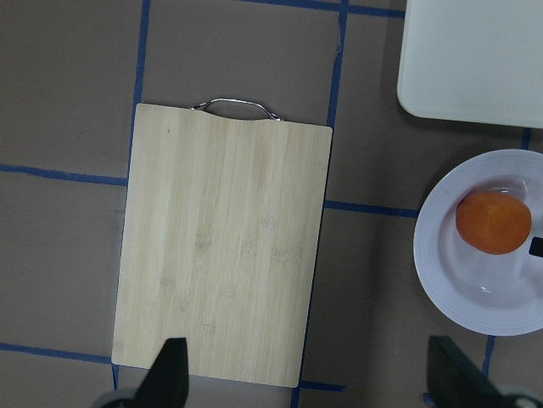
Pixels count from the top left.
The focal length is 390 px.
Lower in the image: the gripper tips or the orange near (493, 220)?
the gripper tips
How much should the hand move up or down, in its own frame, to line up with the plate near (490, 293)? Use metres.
down 0.087 m
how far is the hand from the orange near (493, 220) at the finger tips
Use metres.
approximately 0.351 m
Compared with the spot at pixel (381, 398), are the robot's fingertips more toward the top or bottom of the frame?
top
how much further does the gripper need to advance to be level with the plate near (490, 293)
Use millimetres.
approximately 322 mm
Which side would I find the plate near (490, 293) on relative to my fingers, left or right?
right
